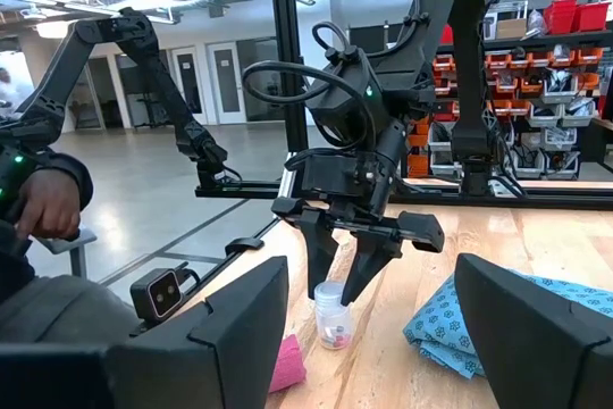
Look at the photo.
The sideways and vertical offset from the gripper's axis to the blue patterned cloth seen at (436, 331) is 7.8 cm to the right and 16.0 cm down.
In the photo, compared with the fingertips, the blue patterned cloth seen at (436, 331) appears lower.
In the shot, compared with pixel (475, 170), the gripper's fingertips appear lower.
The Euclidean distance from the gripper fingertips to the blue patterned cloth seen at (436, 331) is 24.4 cm.
